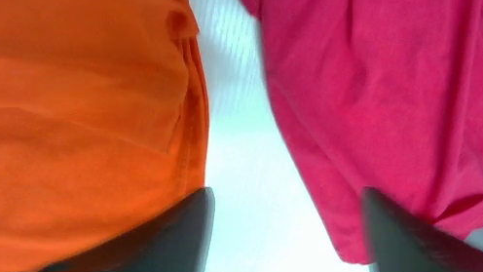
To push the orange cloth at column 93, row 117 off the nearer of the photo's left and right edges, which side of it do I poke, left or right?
right
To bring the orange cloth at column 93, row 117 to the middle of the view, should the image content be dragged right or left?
right
